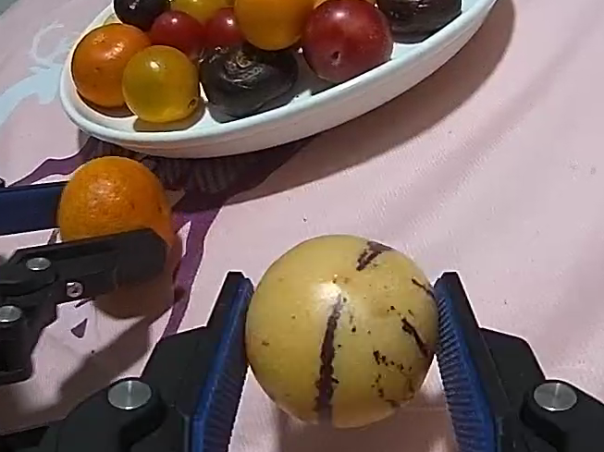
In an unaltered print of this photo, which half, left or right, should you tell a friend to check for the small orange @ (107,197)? left
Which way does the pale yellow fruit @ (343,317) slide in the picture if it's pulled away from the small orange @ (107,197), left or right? right
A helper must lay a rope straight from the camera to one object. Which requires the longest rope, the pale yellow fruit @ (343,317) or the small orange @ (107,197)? the small orange
